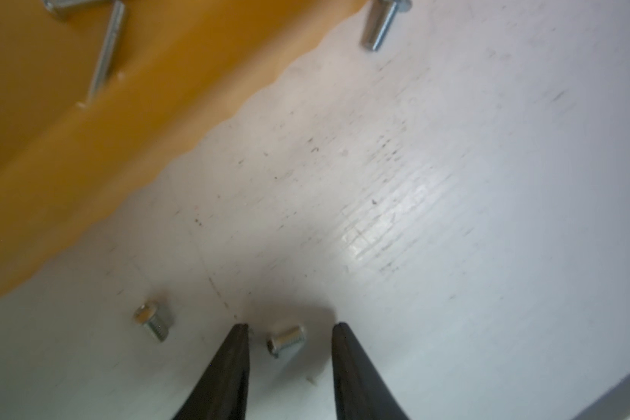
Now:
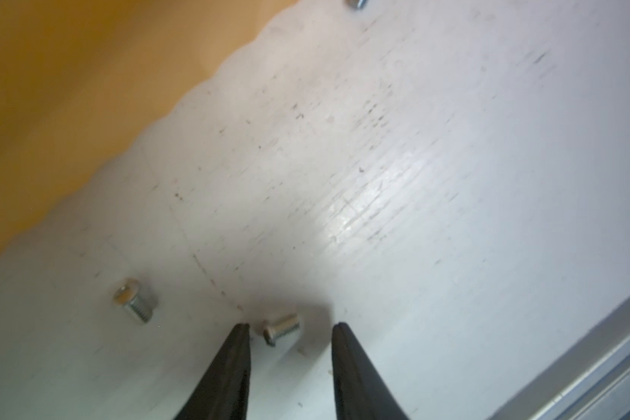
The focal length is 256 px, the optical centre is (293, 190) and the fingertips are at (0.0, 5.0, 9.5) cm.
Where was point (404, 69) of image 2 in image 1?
[418, 106]
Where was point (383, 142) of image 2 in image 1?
[396, 176]
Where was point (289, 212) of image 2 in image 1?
[301, 241]
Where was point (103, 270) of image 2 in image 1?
[126, 288]
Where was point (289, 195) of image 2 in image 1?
[302, 224]
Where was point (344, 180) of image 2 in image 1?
[357, 211]
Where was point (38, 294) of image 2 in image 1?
[67, 309]
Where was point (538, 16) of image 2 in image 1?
[555, 55]
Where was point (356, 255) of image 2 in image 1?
[368, 286]
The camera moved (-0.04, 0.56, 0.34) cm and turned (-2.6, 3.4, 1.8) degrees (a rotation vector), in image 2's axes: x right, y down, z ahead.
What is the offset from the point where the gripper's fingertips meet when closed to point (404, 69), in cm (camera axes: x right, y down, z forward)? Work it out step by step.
Same point in image 1: (418, 106)
Lens distortion: small, but non-square pixels can throw off triangulation
Depth by eye ≈ 8.5 cm
Right of the camera ≈ 3.7 cm
Down from the camera ≈ -3.8 cm
Offset = (right, down, depth) − fingertips = (3.7, -3.8, 8.5) − (0.0, 5.0, 9.5) = (3.7, -8.8, -1.0) cm
Between the fingers? no
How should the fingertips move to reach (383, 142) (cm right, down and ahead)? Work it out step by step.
Same point in image 1: (396, 176)
Lens distortion: small, but non-square pixels can throw off triangulation
Depth by eye ≈ 8.9 cm
Right of the camera = (x − centre x) × depth / focal length = (383 − 293) × 8.9 / 256 = 3.1 cm
Down from the camera = (y − centre y) × depth / focal length = (142 − 190) × 8.9 / 256 = -1.7 cm
Offset = (right, down, depth) − fingertips = (3.1, -1.7, 8.9) − (0.0, 5.0, 9.5) = (3.1, -6.7, -0.6) cm
Between the fingers? no
